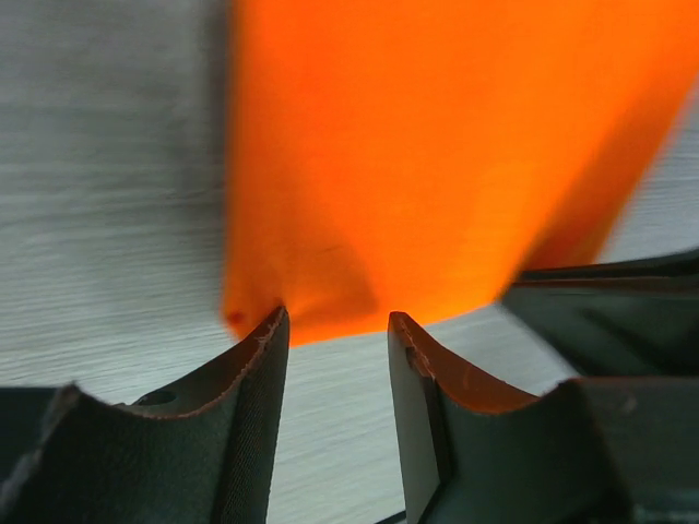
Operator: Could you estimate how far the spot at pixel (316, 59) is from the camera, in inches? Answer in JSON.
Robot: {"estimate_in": 4.5}
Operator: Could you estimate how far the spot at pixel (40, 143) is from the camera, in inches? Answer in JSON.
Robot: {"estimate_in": 3.9}
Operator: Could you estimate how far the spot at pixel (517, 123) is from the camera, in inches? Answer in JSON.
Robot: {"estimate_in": 6.2}
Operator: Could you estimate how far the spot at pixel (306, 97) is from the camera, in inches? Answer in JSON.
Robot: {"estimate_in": 4.7}
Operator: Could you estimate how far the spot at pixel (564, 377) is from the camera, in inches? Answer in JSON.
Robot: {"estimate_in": 13.4}
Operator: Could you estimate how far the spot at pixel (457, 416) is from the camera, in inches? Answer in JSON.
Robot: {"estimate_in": 2.3}
